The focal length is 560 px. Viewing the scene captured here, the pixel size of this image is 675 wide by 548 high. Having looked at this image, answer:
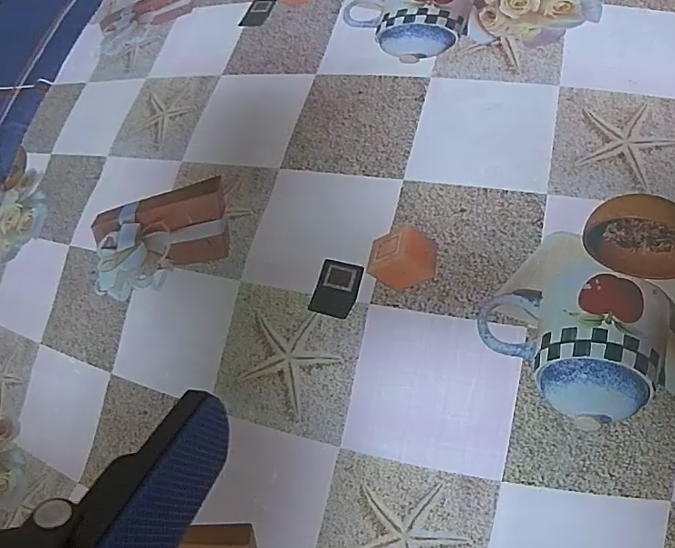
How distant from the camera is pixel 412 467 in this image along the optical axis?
207mm

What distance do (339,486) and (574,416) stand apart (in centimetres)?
9.7

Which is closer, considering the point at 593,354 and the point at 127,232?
the point at 593,354

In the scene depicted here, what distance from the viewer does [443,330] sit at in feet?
0.723

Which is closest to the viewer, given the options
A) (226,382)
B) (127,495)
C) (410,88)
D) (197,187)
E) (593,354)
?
(127,495)

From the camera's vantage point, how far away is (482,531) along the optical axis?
0.190 metres

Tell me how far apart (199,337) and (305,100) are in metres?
0.135

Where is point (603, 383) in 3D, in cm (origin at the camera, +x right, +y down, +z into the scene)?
(9.9, 4.3, 19.1)

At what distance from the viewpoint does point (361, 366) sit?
0.748 ft

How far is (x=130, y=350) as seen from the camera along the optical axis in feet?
0.895

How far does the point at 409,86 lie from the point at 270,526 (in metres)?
0.218

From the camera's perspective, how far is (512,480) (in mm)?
193

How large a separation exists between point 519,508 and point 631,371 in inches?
2.67

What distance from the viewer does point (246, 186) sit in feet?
0.926

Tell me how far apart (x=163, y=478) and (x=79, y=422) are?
21.6cm

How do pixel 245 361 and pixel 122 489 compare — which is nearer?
pixel 122 489

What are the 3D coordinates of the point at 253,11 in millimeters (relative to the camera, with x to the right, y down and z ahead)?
(-61, -167, 332)

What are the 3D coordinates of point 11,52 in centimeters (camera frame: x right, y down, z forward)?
(-33.1, -20.0, 44.7)

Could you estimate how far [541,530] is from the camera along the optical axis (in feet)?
0.598

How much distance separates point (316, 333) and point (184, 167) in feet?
0.428

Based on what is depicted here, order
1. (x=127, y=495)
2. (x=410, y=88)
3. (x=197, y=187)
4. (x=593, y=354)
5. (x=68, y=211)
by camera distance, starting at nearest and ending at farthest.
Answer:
(x=127, y=495)
(x=593, y=354)
(x=410, y=88)
(x=197, y=187)
(x=68, y=211)

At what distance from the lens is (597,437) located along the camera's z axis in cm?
18.7

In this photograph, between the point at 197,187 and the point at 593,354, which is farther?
the point at 197,187
